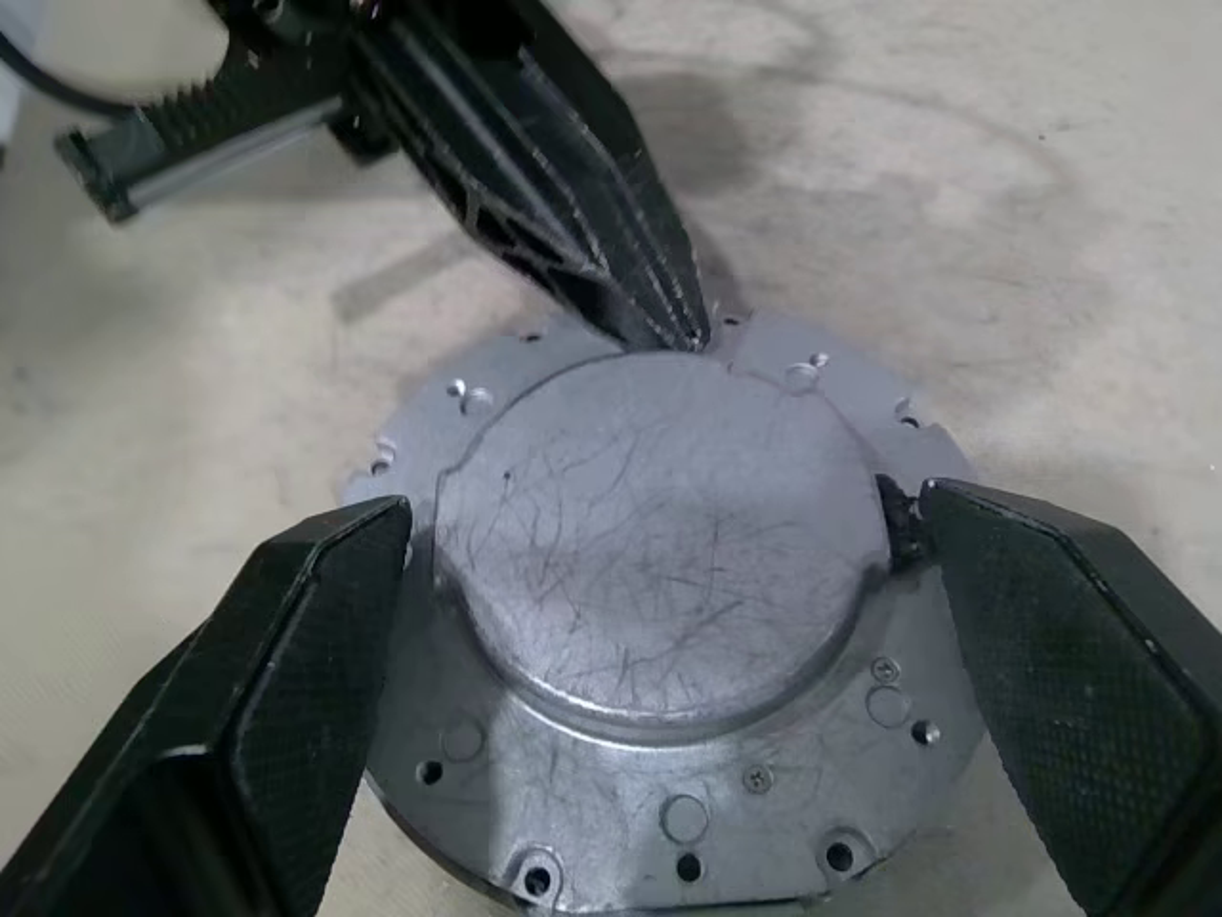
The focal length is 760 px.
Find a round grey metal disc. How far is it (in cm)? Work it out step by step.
Position in the image: (663, 533)
Opposite edges: (481, 638), (854, 440)
Span in pixels = sqrt((854 - 481)^2 + (638 - 440)^2) = 422 px
Physical span: about 5.7 cm
Depth = focal length * physical span / span in pixels = 760 * 5.7 / 422 = 10.3 cm
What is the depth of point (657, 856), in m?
0.082
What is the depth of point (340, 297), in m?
0.202
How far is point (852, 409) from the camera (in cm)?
11.5
